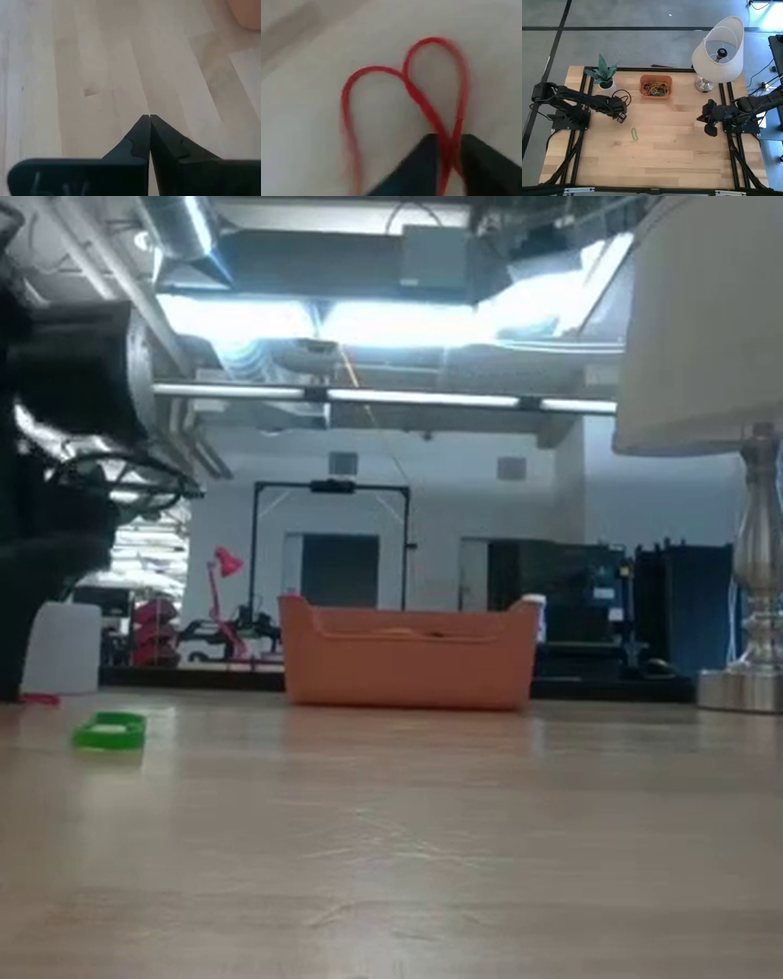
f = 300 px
what depth is the spot at [300, 4] at
A) 24 centimeters B) 5 centimeters C) 2 centimeters D) 11 centimeters
Answer: D)
what depth is the spot at [299, 145] at
A) 11 centimeters B) 20 centimeters
Answer: A)
what depth is the spot at [274, 86] at
A) 11 centimeters B) 6 centimeters
Answer: A)
